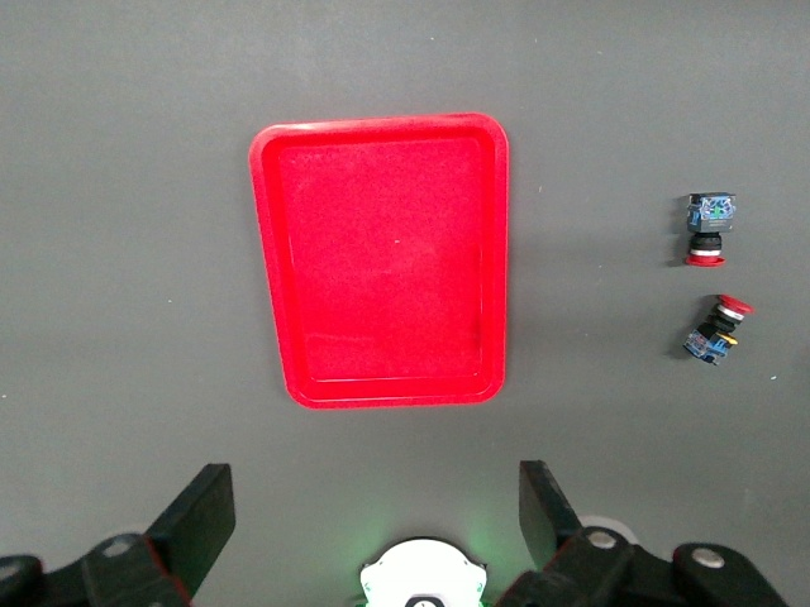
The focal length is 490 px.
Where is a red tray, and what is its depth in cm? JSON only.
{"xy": [381, 258], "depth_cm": 56.3}
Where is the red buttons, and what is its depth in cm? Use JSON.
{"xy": [708, 233], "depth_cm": 53.3}
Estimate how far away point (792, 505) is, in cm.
68.3
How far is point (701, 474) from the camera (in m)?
0.666
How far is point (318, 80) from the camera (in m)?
0.498
